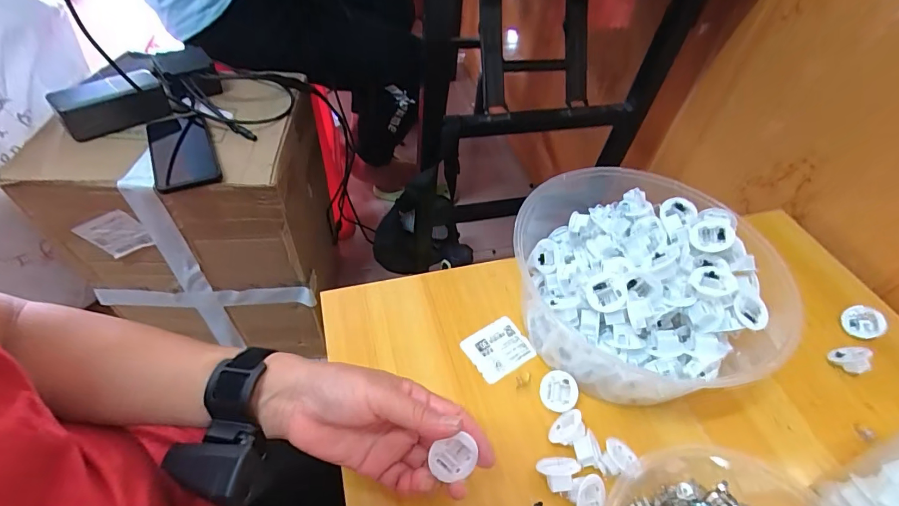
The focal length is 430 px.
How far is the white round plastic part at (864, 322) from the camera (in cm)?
44.5
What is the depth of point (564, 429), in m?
0.340
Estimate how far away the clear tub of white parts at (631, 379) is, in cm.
39.7
